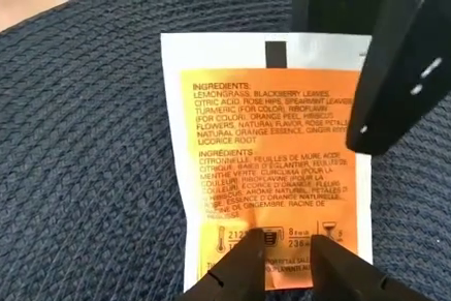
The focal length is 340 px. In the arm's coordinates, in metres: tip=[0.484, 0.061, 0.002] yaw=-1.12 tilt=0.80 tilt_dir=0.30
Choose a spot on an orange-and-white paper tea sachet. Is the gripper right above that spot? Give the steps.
Orange-and-white paper tea sachet: at (271, 170)
Where the gripper would land: (289, 247)
Error right in the picture ≈ -0.008 m
Error up in the picture ≈ 0.020 m
Picture right, in the arm's axes = (cos(yaw), sin(yaw)) = (cos(-1.12), sin(-1.12)) = (0.436, -0.900)
Picture up, in the arm's axes = (-sin(yaw), cos(yaw)) = (0.900, 0.436)
Move = error right * picture right + error up * picture up = -0.008 * (0.436, -0.900) + 0.020 * (0.900, 0.436) = (0.015, 0.016) m
Goal = tip + move = (0.484, 0.061) + (0.015, 0.016) = (0.499, 0.077) m
Distance to move = sqrt(0.015^2 + 0.016^2) = 0.022 m
Lined up (within 0.02 m)? 0.022 >= 0.02, so no
